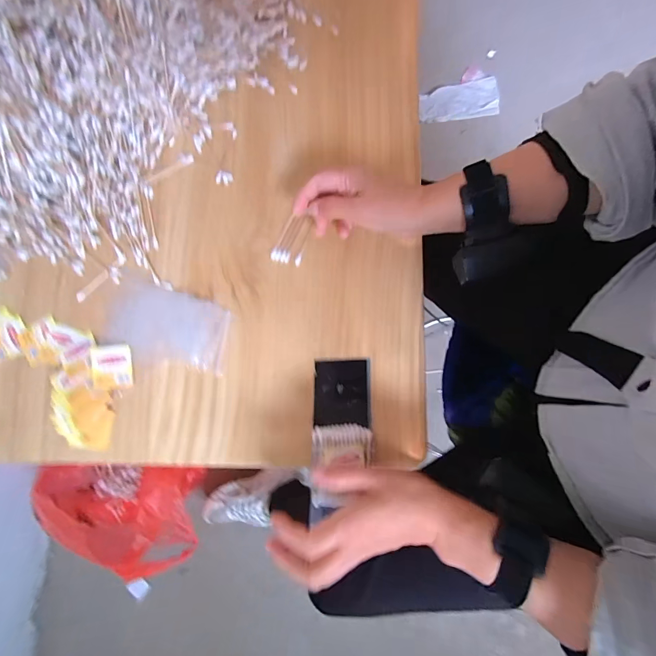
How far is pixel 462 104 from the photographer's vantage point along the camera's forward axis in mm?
1010

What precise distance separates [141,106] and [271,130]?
0.475 feet

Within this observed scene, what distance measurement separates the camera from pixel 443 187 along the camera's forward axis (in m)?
0.310

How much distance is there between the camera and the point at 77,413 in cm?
37.3

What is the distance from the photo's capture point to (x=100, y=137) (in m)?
0.418

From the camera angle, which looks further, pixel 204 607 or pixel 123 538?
pixel 204 607

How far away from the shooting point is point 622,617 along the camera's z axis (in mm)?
202

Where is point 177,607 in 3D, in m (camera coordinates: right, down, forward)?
(-0.553, 1.034, 1.287)

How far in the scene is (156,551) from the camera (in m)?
0.711

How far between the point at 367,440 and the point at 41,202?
439 mm

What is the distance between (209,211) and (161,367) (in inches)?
7.26

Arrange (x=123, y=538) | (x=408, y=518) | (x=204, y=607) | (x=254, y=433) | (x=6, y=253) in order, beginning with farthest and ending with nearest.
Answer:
(x=204, y=607), (x=123, y=538), (x=6, y=253), (x=254, y=433), (x=408, y=518)

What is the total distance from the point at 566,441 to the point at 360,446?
0.607ft

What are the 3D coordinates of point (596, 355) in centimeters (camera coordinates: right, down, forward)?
(22.0, 2.3, 28.1)

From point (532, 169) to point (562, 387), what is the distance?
0.635 ft

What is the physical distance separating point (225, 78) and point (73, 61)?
6.30 inches

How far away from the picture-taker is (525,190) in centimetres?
28.7

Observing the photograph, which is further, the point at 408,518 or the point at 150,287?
the point at 150,287

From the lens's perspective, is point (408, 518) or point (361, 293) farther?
point (361, 293)

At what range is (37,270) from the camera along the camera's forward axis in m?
0.420

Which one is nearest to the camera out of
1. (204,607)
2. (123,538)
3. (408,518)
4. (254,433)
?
(408,518)

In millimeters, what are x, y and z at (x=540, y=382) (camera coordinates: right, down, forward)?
(214, 55, 347)

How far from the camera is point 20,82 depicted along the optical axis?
15.79 inches
